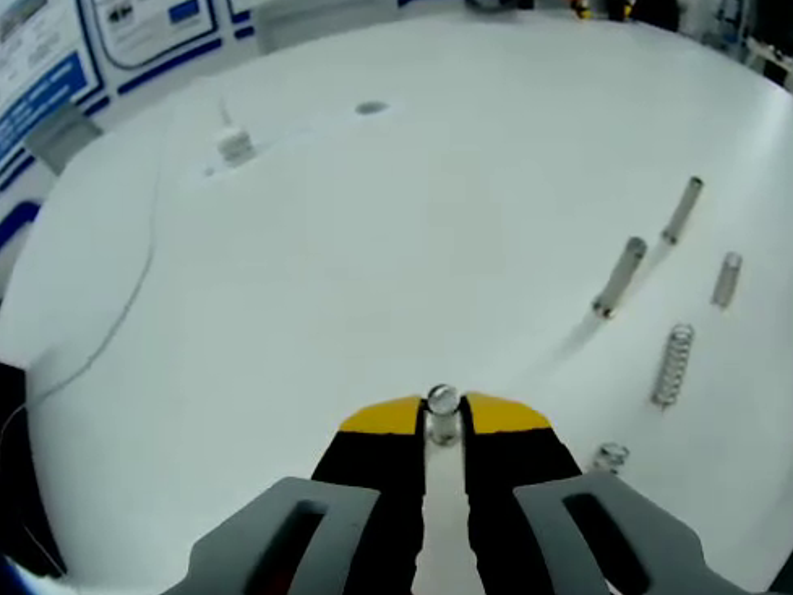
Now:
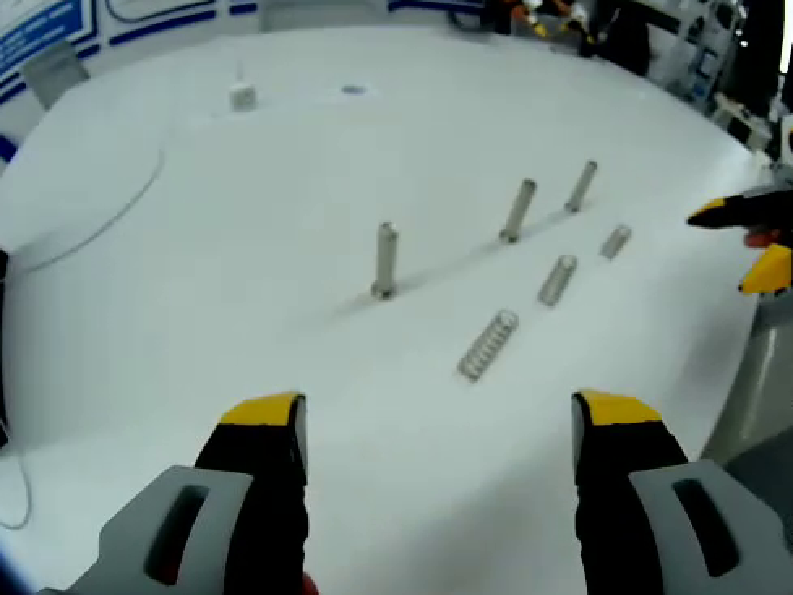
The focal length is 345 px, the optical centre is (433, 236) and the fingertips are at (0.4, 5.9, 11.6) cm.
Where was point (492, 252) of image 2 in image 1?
[582, 336]
